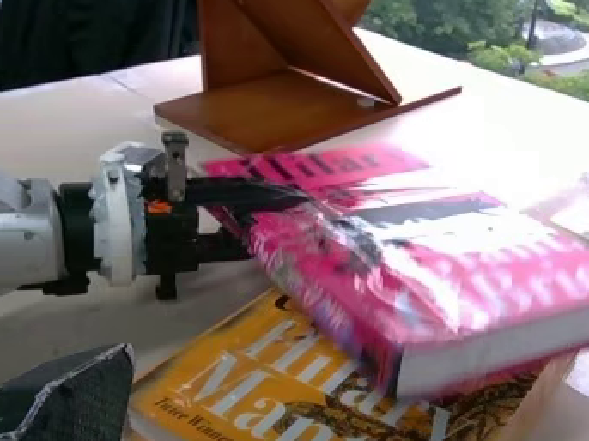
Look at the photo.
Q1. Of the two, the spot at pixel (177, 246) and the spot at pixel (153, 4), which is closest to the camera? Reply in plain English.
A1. Comparing how far the spot at pixel (177, 246) and the spot at pixel (153, 4) are from the camera, the nearer is the spot at pixel (177, 246).

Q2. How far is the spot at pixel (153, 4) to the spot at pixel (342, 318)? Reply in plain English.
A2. The straight-line distance between the spot at pixel (153, 4) and the spot at pixel (342, 318) is 745mm.

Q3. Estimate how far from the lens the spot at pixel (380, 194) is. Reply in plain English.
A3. From where the picture was taken, the spot at pixel (380, 194) is about 393mm away.

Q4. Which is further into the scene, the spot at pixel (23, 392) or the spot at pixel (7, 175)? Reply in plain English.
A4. As for the spot at pixel (23, 392) and the spot at pixel (7, 175), the farther away is the spot at pixel (7, 175).

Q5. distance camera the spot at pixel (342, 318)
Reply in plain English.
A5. From where the picture was taken, the spot at pixel (342, 318) is about 285mm away.

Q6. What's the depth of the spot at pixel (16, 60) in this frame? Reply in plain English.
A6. Looking through the camera, the spot at pixel (16, 60) is about 961mm away.

